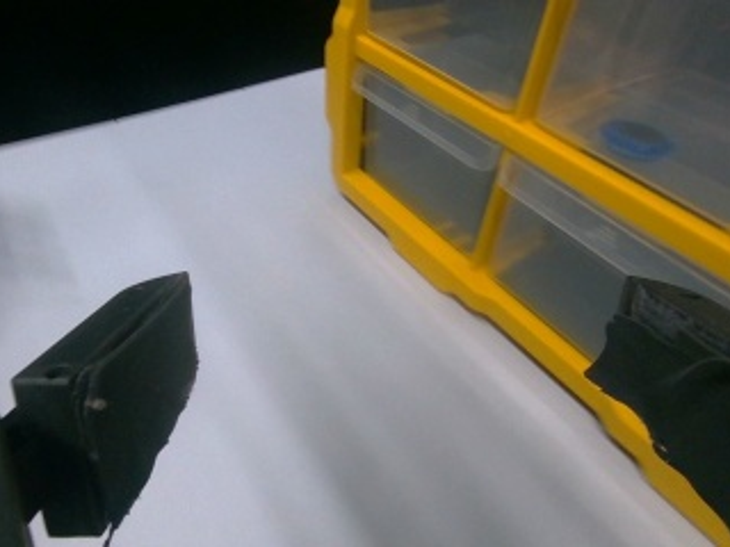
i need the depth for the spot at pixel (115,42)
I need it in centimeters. Roughly 41.3 centimeters
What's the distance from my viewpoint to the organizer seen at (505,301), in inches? Roughly 10.9 inches
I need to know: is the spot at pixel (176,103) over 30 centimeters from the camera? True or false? True
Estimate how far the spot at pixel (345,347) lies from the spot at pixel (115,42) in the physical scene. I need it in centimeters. Roughly 34.1 centimeters
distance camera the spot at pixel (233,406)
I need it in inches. Roughly 9.8 inches
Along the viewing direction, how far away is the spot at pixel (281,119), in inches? Roughly 17.6 inches
